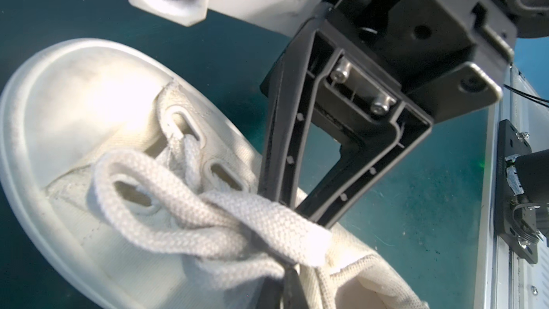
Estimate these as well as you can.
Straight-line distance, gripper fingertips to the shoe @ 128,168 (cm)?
6.1
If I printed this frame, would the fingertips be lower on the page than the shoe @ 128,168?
yes
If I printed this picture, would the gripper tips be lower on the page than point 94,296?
no
